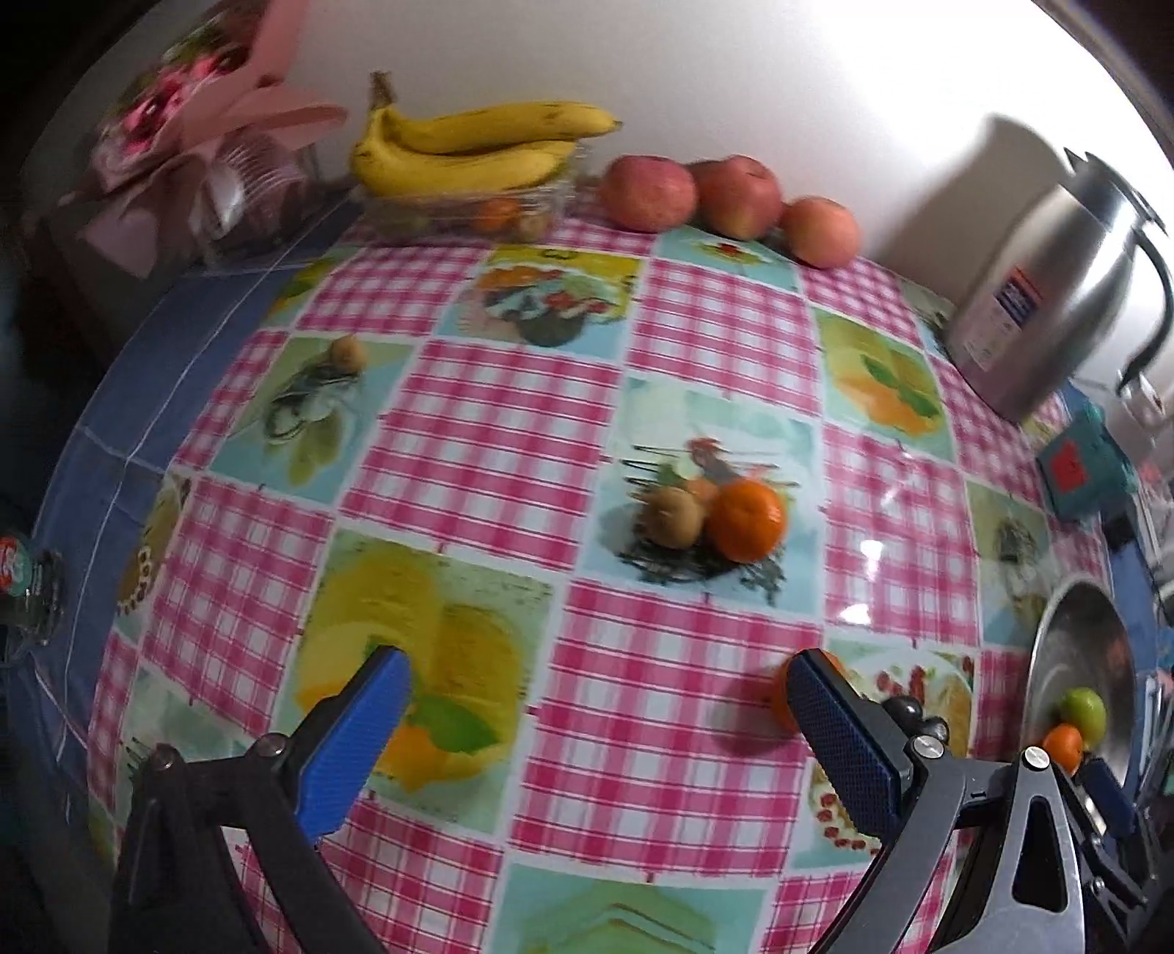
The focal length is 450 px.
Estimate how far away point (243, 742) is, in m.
0.149
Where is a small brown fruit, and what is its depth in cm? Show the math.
Position in the image: (670, 518)
Opposite edges: (643, 510), (702, 525)
Span in pixels = √((702 − 643)² + (525 − 510)²) = 61 px
True span ≈ 2.6 cm
Depth = focal length × true span ÷ span in pixels = 450 × 2.6 ÷ 61 = 19.2 cm
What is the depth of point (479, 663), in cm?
18.0
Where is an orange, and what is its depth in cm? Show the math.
Position in the image: (748, 518)
Opposite edges: (725, 556), (767, 485)
Span in pixels = √((767 − 725)² + (556 − 485)²) = 82 px
True span ≈ 3.6 cm
Depth = focal length × true span ÷ span in pixels = 450 × 3.6 ÷ 82 = 19.8 cm
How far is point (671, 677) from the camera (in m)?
0.182
